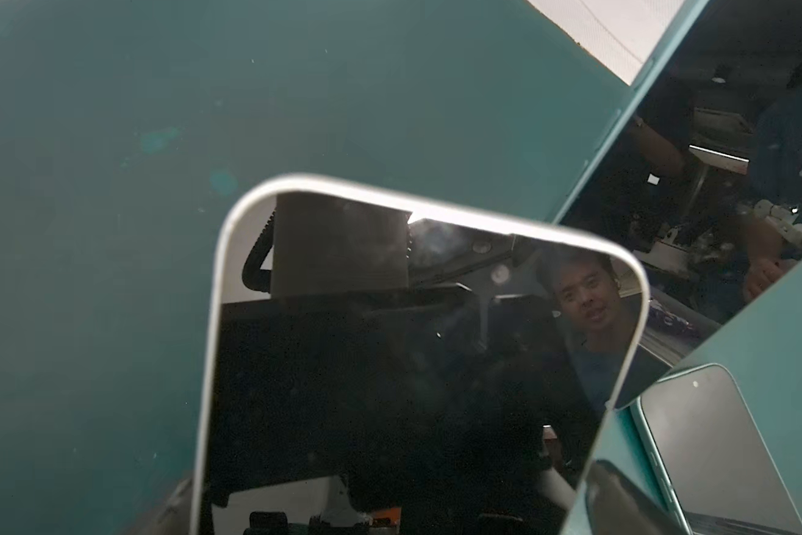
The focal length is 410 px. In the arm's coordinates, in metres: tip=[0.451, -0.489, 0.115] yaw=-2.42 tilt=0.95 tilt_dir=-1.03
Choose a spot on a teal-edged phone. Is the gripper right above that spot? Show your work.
Teal-edged phone: at (771, 94)
Where the gripper would land: (399, 488)
Error right in the picture ≈ 0.070 m
Error up in the picture ≈ 0.073 m
Picture right, in the arm's axes = (cos(yaw), sin(yaw)) = (cos(-2.42), sin(-2.42)) = (-0.751, -0.661)
Picture up, in the arm's axes = (-sin(yaw), cos(yaw)) = (0.661, -0.751)
Move = error right × picture right + error up × picture up = 0.070 × (-0.751, -0.661) + 0.073 × (0.661, -0.751) = (-0.004, -0.101) m
New position = tip + move = (0.451, -0.489) + (-0.004, -0.101) = (0.447, -0.590) m
Length of the move = √((-0.004)² + (-0.101)²) = 0.101 m
Lined up (within 0.02 m)? 0.101 ≥ 0.02, so no
